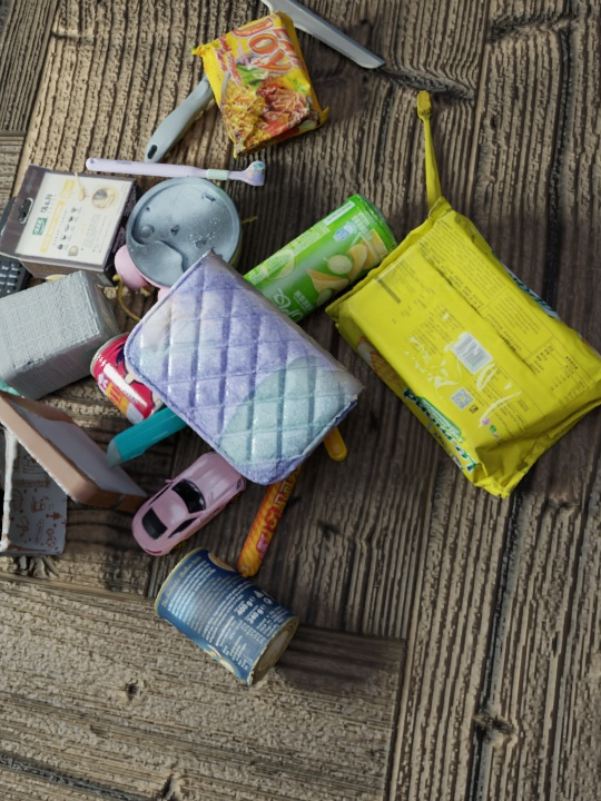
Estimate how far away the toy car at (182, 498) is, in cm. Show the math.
Endpoints: (137, 543), (231, 466)
Actual size ≈ 11.6 cm
Size in the image = sqrt((231 - 137)^2 + (543 - 466)^2) = 122 px
Focal length ≈ 1020 px
Distance = focal length * actual size / size in the image = 1020 * 11.6 / 122 = 97.0 cm
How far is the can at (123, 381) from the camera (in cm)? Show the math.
Endpoints: (103, 344), (143, 420)
Actual size ≈ 8.5 cm
Size in the image = sqrt((143 - 103)^2 + (420 - 344)^2) = 86 px
Distance = focal length * actual size / size in the image = 1020 * 8.5 / 86 = 100.8 cm
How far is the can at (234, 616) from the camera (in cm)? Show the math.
Endpoints: (171, 570), (280, 657)
Actual size ≈ 12.5 cm
Size in the image = sqrt((280 - 171)^2 + (657 - 570)^2) = 139 px
Distance = focal length * actual size / size in the image = 1020 * 12.5 / 139 = 91.7 cm
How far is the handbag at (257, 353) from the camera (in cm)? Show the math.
Endpoints: (161, 298), (320, 445)
Actual size ≈ 19.5 cm
Size in the image = sqrt((320 - 161)^2 + (445 - 298)^2) = 217 px
Distance = focal length * actual size / size in the image = 1020 * 19.5 / 217 = 91.7 cm
